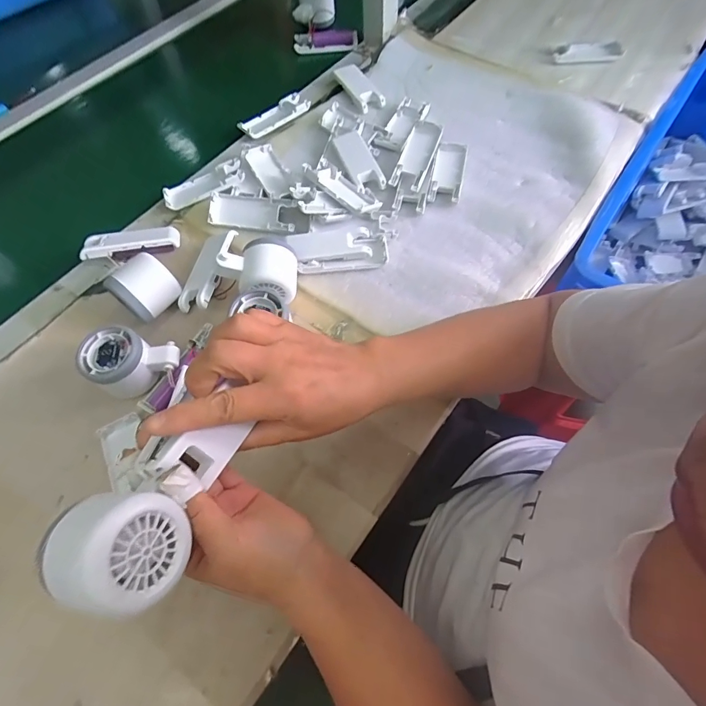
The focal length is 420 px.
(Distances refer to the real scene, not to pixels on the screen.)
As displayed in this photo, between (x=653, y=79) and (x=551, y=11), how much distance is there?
22.6cm

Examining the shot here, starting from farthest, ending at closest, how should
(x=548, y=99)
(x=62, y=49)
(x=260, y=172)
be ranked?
1. (x=62, y=49)
2. (x=548, y=99)
3. (x=260, y=172)

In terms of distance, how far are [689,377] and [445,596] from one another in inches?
10.83

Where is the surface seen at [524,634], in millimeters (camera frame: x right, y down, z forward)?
(100, 164, 246)

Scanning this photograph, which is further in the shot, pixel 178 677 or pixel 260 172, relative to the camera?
pixel 260 172

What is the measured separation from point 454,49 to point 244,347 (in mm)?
681

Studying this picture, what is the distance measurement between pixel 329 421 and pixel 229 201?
35.2 centimetres

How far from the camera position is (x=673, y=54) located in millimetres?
658

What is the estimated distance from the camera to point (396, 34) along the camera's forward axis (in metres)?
0.67

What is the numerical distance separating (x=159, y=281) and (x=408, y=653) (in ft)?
1.31

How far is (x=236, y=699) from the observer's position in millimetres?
311

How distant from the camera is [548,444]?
0.50 metres

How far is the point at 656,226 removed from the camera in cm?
72.3

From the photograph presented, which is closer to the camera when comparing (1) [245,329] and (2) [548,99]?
(1) [245,329]

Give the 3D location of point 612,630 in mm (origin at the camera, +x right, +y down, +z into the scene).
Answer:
(129, 138, 210)

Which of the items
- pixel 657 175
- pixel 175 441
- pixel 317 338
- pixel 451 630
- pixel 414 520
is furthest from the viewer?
pixel 657 175

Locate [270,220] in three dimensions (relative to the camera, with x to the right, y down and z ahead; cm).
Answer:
(-9.8, -15.8, 50.4)

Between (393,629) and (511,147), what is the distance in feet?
1.90

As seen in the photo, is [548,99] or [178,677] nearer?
[178,677]

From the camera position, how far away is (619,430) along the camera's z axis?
11.09 inches

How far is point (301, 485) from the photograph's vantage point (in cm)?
36.7

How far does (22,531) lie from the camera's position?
1.218 ft

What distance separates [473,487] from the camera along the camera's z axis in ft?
1.44
